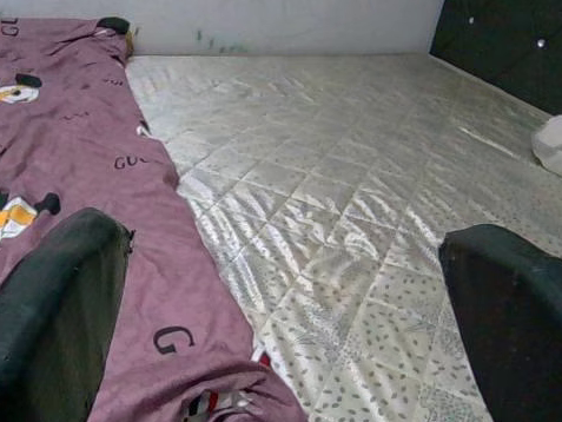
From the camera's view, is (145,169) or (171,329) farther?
(145,169)

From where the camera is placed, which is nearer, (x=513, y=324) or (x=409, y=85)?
(x=513, y=324)

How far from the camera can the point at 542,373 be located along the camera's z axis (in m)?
0.073

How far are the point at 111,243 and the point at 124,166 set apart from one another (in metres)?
0.745

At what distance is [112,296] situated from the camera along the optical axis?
89mm

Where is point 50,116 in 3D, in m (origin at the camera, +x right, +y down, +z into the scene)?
(-0.448, -0.184, 0.906)

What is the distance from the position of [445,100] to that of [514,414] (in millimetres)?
1384

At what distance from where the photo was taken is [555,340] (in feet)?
0.229

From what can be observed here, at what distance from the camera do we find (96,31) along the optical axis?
1.212 metres

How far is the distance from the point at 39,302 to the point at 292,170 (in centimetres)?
85.8

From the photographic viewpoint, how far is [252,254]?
2.272 ft

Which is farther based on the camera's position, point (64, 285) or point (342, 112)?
point (342, 112)

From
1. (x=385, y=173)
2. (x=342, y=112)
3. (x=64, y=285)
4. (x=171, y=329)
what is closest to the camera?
(x=64, y=285)

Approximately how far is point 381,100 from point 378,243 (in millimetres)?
641

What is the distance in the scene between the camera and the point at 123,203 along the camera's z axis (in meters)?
0.710

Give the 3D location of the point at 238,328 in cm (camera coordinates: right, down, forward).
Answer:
(-4.8, 13.1, 53.2)

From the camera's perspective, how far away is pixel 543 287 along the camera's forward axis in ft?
0.243

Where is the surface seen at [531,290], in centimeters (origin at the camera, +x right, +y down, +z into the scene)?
(3.8, 1.2, 7.5)

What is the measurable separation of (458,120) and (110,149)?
2.852 ft

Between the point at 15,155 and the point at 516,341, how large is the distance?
2.820 ft

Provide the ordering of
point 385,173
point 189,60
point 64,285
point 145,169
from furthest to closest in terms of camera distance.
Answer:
1. point 189,60
2. point 385,173
3. point 145,169
4. point 64,285

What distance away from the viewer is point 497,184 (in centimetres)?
98.8

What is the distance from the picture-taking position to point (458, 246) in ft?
0.321
